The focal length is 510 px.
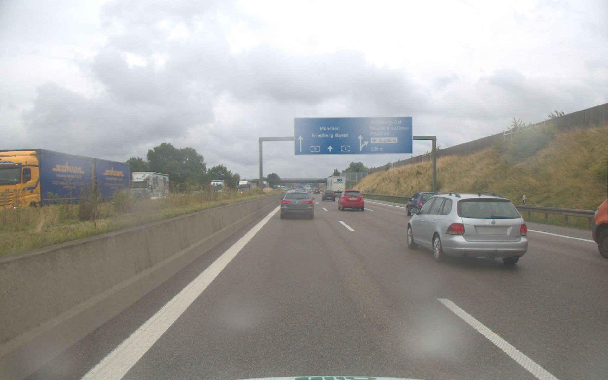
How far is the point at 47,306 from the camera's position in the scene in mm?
4532

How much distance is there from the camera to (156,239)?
27.2 feet

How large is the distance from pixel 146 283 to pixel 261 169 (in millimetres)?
53885

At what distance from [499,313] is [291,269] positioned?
4279 mm

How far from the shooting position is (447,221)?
10.5 metres

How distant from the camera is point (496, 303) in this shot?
23.1 ft

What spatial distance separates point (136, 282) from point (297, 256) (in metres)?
5.18

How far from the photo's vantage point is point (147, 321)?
19.6 ft

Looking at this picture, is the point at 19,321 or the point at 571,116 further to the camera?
the point at 571,116

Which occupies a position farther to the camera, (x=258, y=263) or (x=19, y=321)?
(x=258, y=263)

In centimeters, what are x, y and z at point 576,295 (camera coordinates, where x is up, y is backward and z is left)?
(-157, -774, -404)

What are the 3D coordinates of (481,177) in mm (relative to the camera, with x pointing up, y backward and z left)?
(927, -53511, -18103)

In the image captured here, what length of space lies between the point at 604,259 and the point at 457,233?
15.0 ft

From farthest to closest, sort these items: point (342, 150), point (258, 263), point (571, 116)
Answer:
point (342, 150), point (571, 116), point (258, 263)

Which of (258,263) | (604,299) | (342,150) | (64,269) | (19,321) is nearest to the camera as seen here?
(19,321)

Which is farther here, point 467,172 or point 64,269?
point 467,172

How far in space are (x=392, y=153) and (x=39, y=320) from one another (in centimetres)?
5829

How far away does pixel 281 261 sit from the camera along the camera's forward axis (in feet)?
36.0

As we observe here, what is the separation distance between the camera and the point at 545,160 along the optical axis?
43.5m

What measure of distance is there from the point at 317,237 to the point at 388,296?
8.79 metres

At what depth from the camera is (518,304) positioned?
7.11 meters

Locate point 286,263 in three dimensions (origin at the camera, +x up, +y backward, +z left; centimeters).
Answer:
(-149, -1049, 47)

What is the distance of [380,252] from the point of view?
497 inches
